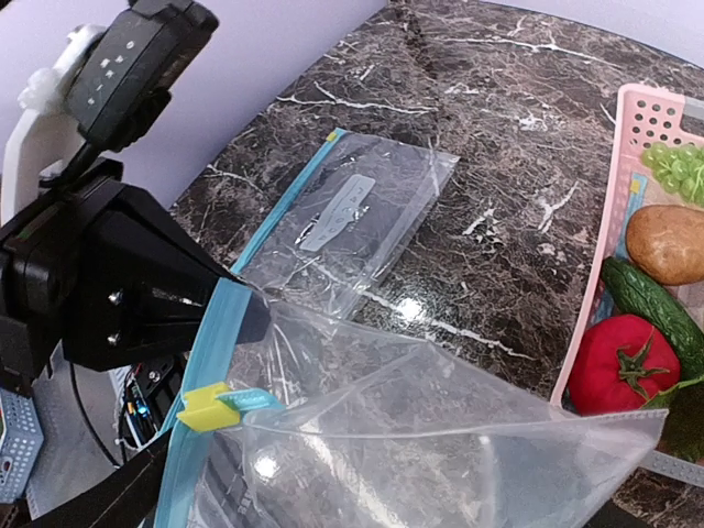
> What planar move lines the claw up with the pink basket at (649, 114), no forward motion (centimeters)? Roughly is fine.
right 28; up 10
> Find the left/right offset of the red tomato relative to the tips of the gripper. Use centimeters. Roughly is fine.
right 17
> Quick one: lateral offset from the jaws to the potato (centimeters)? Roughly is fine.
right 24
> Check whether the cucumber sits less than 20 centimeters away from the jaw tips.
no
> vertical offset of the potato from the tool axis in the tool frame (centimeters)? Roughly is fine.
up 2
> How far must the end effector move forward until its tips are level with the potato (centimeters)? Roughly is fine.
14
